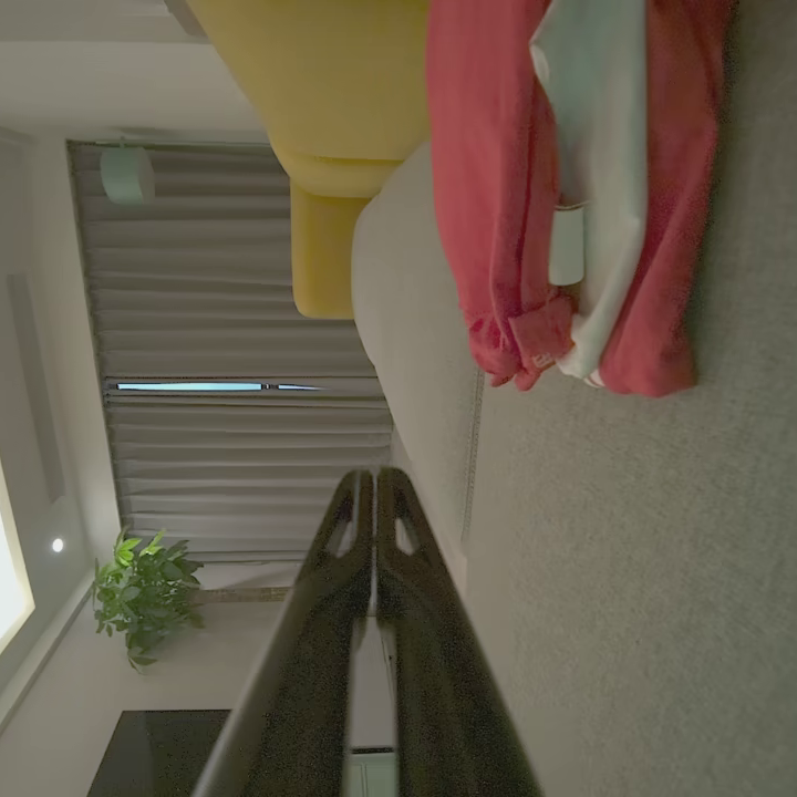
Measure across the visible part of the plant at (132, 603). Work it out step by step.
Physical span ≈ 75.7 cm
Endpoints: (97, 630), (193, 560)
Apparent span = sqrt((193 - 97)^2 + (630 - 560)^2) = 119 px
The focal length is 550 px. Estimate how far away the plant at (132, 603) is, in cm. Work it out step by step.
Depth = focal length * physical span / apparent span = 550 * 75.7 / 119 = 349.9 cm
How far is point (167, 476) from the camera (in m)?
4.005
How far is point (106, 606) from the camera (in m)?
3.375
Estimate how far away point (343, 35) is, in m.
0.536
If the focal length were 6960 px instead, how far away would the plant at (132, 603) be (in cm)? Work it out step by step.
Depth = focal length * physical span / apparent span = 6960 * 75.7 / 119 = 4427.5 cm
